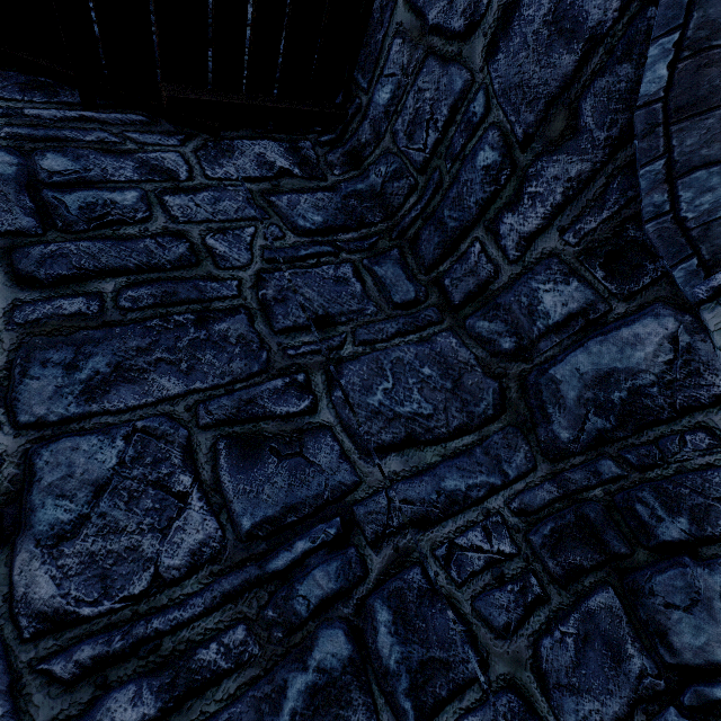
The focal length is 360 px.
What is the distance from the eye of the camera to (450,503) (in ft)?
7.25

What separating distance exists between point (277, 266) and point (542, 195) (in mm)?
1793

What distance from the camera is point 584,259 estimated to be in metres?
2.07

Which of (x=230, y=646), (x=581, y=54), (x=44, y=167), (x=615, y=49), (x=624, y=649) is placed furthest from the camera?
(x=44, y=167)

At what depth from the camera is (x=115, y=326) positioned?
80.2 inches

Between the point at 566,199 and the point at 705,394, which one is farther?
the point at 566,199

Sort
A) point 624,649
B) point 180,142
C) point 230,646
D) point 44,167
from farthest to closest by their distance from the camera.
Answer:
point 180,142 → point 44,167 → point 624,649 → point 230,646

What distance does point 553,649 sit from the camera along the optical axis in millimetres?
2000

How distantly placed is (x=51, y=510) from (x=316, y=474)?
1.18 metres

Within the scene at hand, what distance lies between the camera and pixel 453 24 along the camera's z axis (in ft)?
7.79

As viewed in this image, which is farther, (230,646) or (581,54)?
(581,54)

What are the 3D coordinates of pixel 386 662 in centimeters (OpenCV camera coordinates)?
(13, 143, 171)

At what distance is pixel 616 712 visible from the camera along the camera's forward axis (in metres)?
1.95

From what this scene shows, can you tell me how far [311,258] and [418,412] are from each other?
143 cm

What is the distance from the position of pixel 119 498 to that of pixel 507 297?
2.56m

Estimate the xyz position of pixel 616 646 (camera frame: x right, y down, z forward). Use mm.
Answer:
(1502, 1674, 2113)

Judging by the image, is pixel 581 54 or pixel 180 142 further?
pixel 180 142

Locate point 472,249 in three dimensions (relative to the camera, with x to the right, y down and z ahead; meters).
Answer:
(0.84, -0.83, 2.69)

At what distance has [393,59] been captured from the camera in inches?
113

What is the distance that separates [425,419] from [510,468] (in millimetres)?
677

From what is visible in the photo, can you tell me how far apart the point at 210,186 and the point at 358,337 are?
5.48 feet

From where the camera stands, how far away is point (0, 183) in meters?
2.22

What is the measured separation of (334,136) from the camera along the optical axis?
3543mm
